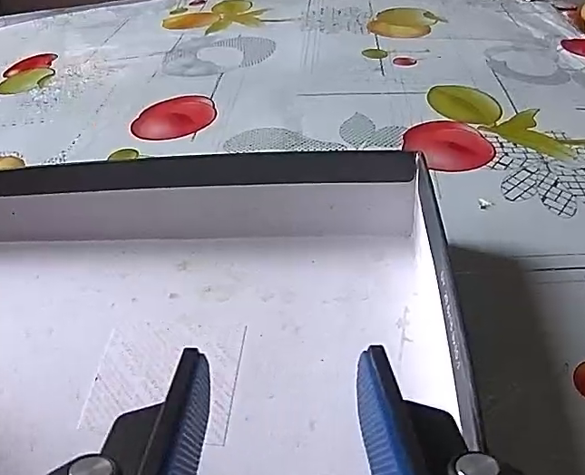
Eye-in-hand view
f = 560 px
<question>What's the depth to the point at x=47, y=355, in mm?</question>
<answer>190 millimeters.</answer>
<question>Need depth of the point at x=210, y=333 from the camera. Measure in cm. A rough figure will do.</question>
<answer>20 centimeters.</answer>
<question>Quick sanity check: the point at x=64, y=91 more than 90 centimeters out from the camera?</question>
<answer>No.</answer>
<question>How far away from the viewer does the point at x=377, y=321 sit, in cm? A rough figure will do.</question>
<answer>20 centimeters.</answer>
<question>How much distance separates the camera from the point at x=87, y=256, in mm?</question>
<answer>231 millimeters.</answer>
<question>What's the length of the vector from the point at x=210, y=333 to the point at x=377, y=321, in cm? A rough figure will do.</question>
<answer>6 centimeters.</answer>
